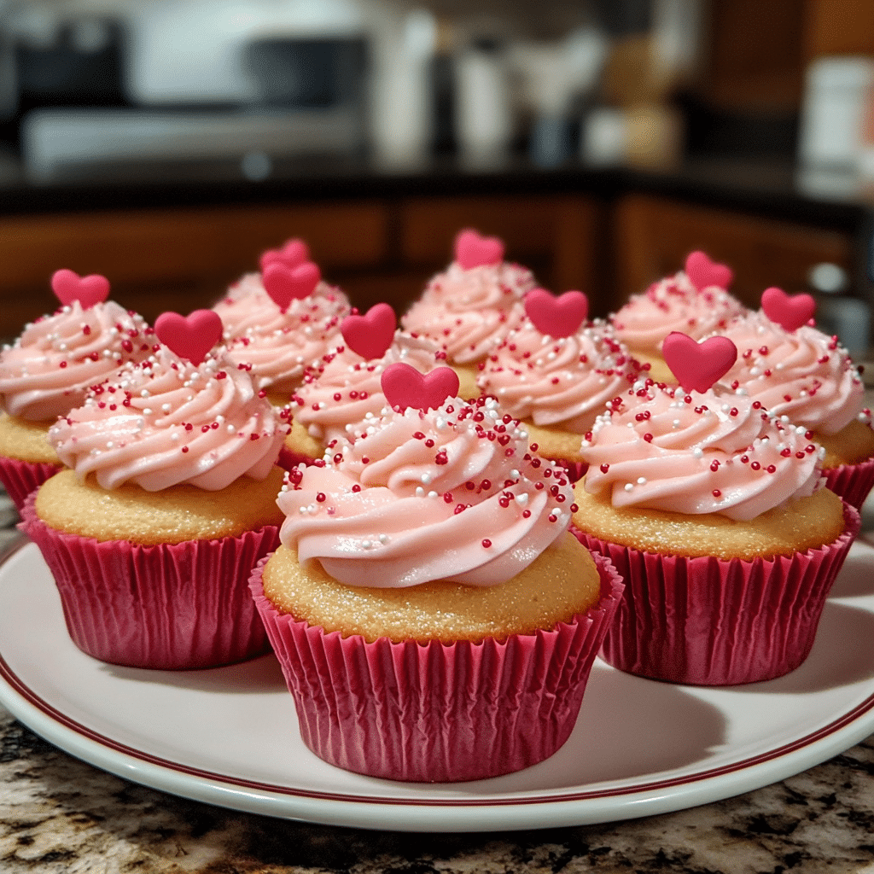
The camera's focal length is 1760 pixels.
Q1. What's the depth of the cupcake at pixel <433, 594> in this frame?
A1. approximately 33.5 centimetres

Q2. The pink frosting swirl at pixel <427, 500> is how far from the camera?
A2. approximately 33.7 centimetres

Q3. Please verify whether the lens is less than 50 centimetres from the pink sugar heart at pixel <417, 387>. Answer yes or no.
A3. yes

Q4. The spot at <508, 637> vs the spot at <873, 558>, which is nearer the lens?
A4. the spot at <508, 637>

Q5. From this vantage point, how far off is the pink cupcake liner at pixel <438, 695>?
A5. approximately 33.5 centimetres

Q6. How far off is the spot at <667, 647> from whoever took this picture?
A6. approximately 37.8 centimetres

